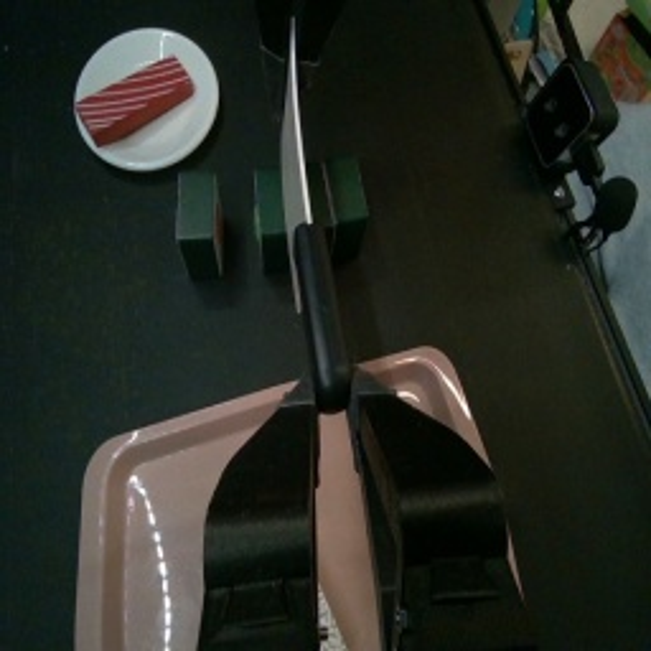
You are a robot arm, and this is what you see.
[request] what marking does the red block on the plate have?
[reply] thin white diagonal stripes
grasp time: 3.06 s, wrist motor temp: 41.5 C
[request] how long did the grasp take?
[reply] 3.06 s
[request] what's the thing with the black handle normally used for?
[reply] It's a knife, normally used for cutting or slicing food.
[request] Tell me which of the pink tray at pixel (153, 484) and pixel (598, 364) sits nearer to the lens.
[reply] the pink tray at pixel (153, 484)
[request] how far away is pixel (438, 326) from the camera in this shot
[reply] ~25.9 cm
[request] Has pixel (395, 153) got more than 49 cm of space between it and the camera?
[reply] no
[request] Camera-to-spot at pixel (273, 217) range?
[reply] ~22.7 cm
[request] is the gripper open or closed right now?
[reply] closed on a handle
